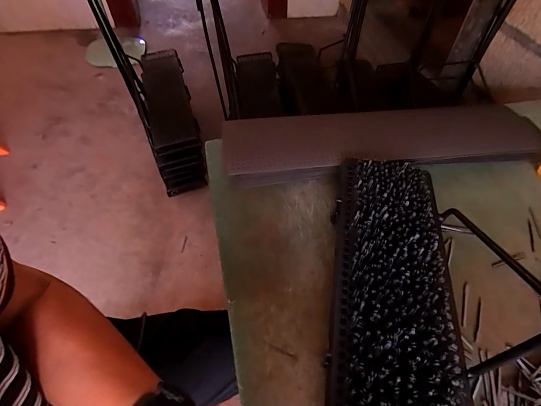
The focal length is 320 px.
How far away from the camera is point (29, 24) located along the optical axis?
1747 mm

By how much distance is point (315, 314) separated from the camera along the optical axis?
424mm

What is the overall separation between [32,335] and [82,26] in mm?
1952

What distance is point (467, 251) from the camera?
0.487 m

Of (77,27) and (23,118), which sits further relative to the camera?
(77,27)

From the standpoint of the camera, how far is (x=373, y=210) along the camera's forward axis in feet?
1.434

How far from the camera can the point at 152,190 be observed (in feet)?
4.162

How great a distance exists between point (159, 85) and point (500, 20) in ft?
4.440

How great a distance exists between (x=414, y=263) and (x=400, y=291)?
0.046m

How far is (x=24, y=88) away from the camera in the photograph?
1672 millimetres

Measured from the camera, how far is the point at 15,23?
5.686ft

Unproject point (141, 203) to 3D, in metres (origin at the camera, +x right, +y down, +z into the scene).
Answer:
(-0.471, 0.002, 1.242)

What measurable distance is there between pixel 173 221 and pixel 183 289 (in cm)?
26.3

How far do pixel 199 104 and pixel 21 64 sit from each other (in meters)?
0.928

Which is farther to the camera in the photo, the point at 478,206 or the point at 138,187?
the point at 138,187

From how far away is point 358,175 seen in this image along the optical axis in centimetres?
48.6

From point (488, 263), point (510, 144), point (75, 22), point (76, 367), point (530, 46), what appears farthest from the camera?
point (75, 22)

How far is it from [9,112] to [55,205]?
665 millimetres

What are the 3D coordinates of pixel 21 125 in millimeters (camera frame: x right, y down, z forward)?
(-1079, -338, 1527)

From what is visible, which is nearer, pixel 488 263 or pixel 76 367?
pixel 76 367

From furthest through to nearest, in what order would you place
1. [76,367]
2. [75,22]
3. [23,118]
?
[75,22]
[23,118]
[76,367]

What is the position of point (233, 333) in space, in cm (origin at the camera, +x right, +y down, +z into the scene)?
(-4.5, 16.7, 41.4)

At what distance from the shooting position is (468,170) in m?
0.616
